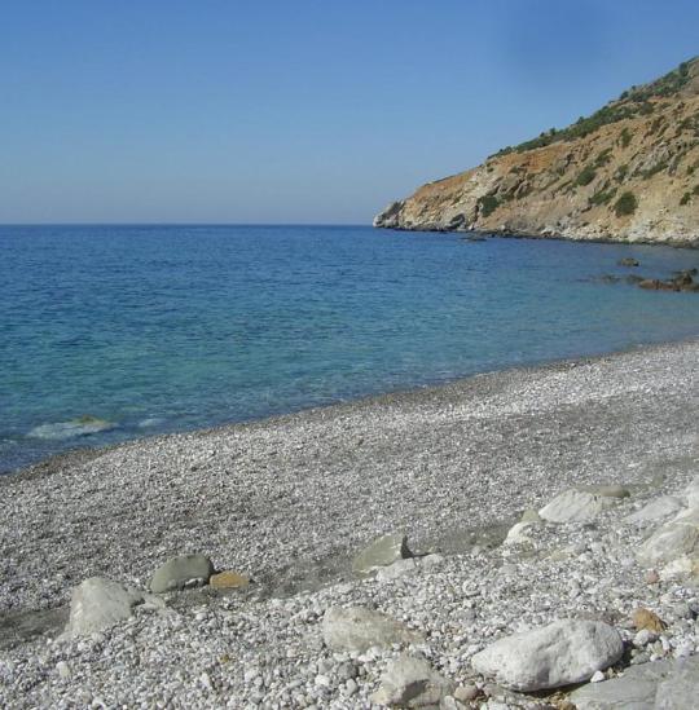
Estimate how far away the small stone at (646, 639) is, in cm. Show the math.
Endpoints: (634, 645), (657, 633)
True span ≈ 23.4 cm
Span in the image = √((657 − 634)² + (645 − 633)²) = 26 px
Focal length ≈ 770 px
Distance = focal length × true span / span in the image = 770 × 23.4 / 26 = 693.0 cm
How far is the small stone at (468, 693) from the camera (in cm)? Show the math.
Endpoints: (453, 694), (479, 694)
True span ≈ 22.1 cm
Span in the image = 479 − 453 = 26 px
Distance = focal length × true span / span in the image = 770 × 22.1 / 26 = 654.5 cm
